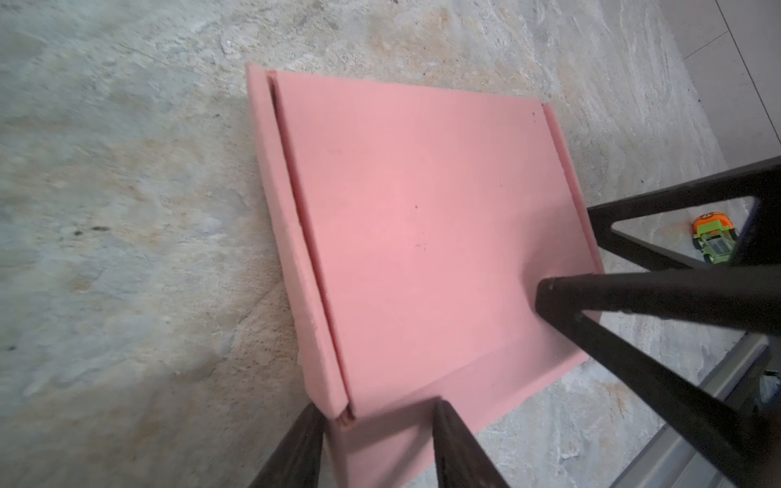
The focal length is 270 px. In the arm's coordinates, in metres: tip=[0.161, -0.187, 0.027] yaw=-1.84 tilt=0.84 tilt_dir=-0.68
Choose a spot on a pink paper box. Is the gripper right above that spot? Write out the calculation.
Pink paper box: at (427, 207)
Going straight down, the gripper lands at: (374, 417)
Offset right in the image ≈ 0.013 m
Offset up in the image ≈ 0.068 m
Image right, in the arm's axes = (cos(yaw), sin(yaw)) = (cos(-1.84), sin(-1.84)) = (-0.266, -0.964)
Image up, in the arm's axes = (-sin(yaw), cos(yaw)) = (0.964, -0.266)
Move = offset right · image right + offset up · image up = 0.013 · (-0.266, -0.964) + 0.068 · (0.964, -0.266) = (0.062, -0.031) m
Target = tip + move = (0.161, -0.187) + (0.062, -0.031) = (0.223, -0.218) m
Distance to move = √(0.062² + (-0.031)²) = 0.069 m
Lined up (within 0.02 m)? 0.069 ≥ 0.02, so no
